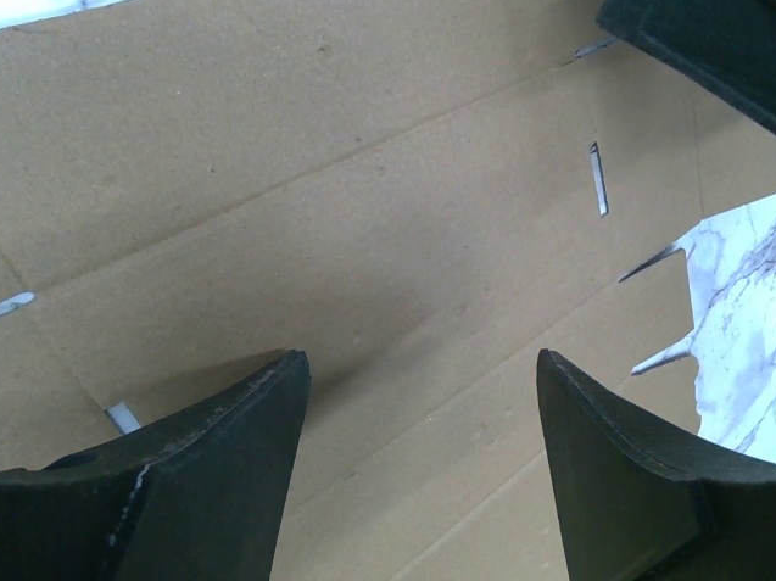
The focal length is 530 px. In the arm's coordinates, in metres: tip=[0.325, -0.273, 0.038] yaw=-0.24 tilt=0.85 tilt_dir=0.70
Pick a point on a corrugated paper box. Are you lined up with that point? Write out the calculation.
Corrugated paper box: pixel (260, 176)
Going straight down, the gripper lands at: (383, 341)
Offset right in the picture ≈ -0.035 m
Offset up in the picture ≈ 0.051 m
Picture right, in the arm's axes = (cos(yaw), sin(yaw)) = (cos(-0.24), sin(-0.24)) = (0.971, -0.238)
Picture up, in the arm's axes = (-sin(yaw), cos(yaw)) = (0.238, 0.971)
Move = offset right * picture right + offset up * picture up = -0.035 * (0.971, -0.238) + 0.051 * (0.238, 0.971) = (-0.022, 0.058) m
Goal = tip + move = (0.325, -0.273) + (-0.022, 0.058) = (0.303, -0.215) m
Length of the move = sqrt((-0.022)^2 + 0.058^2) = 0.062 m
Lined up (within 0.02 m)? 0.062 >= 0.02, so no
